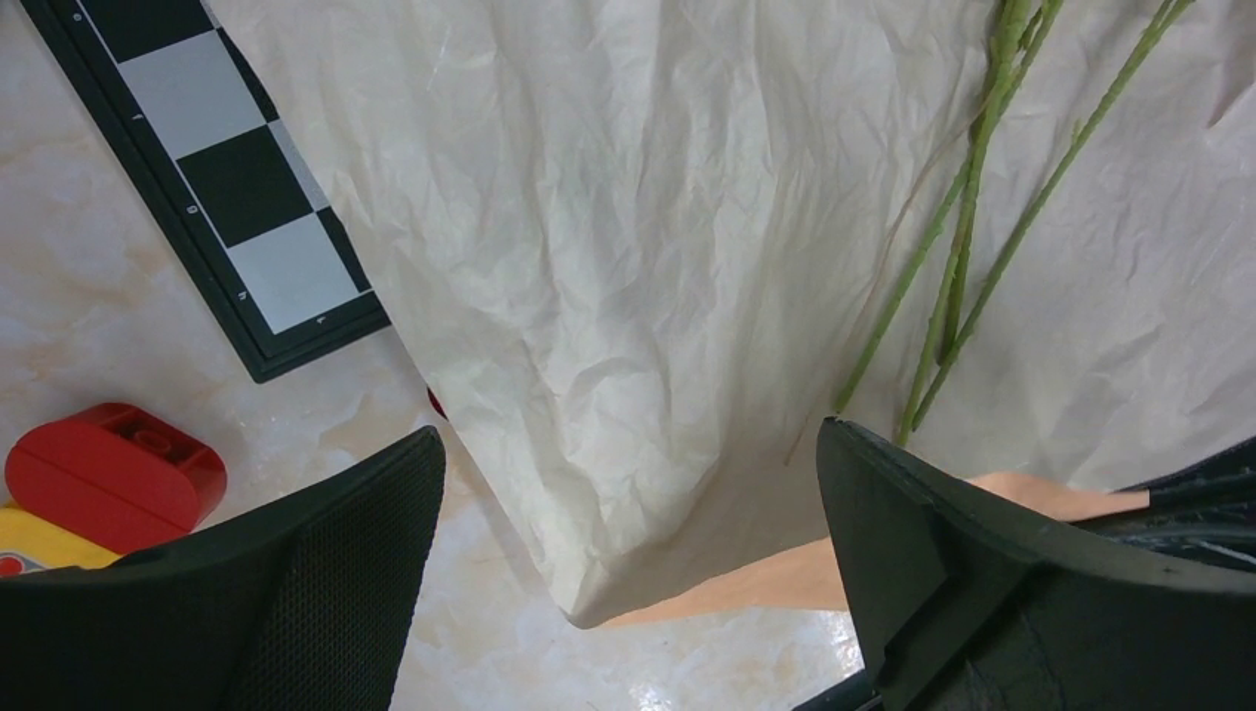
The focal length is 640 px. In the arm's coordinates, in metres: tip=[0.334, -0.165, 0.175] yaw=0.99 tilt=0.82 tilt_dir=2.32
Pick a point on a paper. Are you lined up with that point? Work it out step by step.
Paper: at (616, 171)
Where the gripper would land if lowered straight down: (557, 373)
Offset right in the picture ≈ 0.023 m
Offset up in the picture ≈ 0.088 m
Picture right, in the arm's axes = (cos(yaw), sin(yaw)) = (cos(0.99), sin(0.99)) = (0.549, 0.836)
Picture up, in the arm's axes = (-sin(yaw), cos(yaw)) = (-0.836, 0.549)
Move = offset right × picture right + offset up × picture up = 0.023 × (0.549, 0.836) + 0.088 × (-0.836, 0.549) = (-0.061, 0.068) m
Goal = tip + move = (0.334, -0.165) + (-0.061, 0.068) = (0.273, -0.097) m
Distance to move = √((-0.061)² + 0.068²) = 0.091 m
Lined up (within 0.02 m)? 0.091 ≥ 0.02, so no
